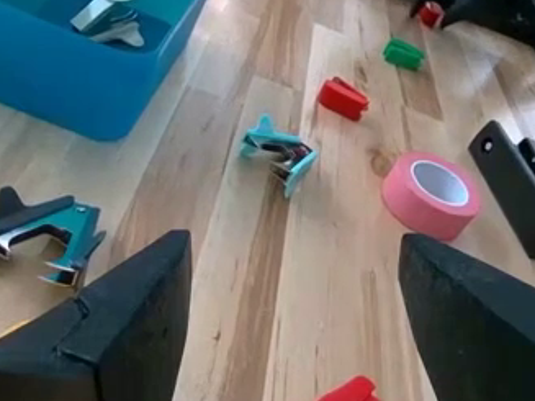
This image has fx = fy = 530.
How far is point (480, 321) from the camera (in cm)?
7.7
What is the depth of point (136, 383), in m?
0.071
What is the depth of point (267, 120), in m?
0.346
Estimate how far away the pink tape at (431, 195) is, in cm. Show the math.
Actual span ≈ 5.9 cm
Edges: (392, 170), (470, 222)
Span in pixels = √((470 − 392)² + (222 − 170)²) = 94 px
Distance from the camera = focal length × actual span / span in pixels = 530 × 5.9 / 94 = 33.3 cm
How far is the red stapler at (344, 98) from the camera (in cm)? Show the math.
Actual span ≈ 3.9 cm
Edges: (322, 87), (366, 109)
Span in pixels = √((366 − 322)² + (109 − 87)²) = 49 px
Distance from the camera = focal length × actual span / span in pixels = 530 × 3.9 / 49 = 42.2 cm
